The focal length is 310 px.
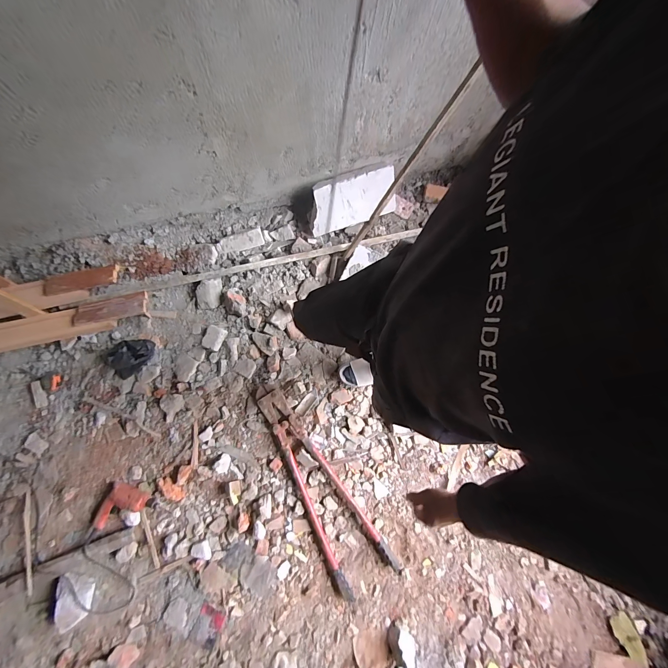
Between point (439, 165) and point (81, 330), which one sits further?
point (439, 165)

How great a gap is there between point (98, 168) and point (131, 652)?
1.716m

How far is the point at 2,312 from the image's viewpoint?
1.202 metres

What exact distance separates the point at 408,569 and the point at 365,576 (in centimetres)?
17.0

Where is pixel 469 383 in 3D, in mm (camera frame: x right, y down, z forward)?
(108, 39, 246)

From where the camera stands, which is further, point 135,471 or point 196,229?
point 196,229

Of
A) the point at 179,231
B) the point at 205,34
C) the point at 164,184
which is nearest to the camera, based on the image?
the point at 205,34

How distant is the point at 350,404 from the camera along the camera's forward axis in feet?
4.221

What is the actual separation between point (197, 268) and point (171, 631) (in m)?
1.422

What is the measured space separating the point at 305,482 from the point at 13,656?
124.1 centimetres

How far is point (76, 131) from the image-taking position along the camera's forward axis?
0.852 meters

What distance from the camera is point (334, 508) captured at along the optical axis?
4.048 ft

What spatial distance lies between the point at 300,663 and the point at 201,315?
139.9 centimetres

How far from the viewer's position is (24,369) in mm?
1271

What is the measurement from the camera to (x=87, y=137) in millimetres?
874

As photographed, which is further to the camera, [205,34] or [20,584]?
[20,584]

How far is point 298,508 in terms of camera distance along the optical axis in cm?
122.0

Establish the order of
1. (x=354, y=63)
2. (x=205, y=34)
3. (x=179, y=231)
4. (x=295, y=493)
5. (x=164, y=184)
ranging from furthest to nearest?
(x=179, y=231) > (x=295, y=493) > (x=164, y=184) > (x=354, y=63) > (x=205, y=34)

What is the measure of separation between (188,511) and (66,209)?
1230 mm

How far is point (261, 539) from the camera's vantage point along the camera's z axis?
1198mm

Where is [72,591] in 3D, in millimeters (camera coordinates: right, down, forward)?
(-963, 947, 1127)

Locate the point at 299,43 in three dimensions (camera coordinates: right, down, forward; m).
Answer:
(-0.088, -0.748, 0.790)

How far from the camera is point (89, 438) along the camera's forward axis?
1.243 metres
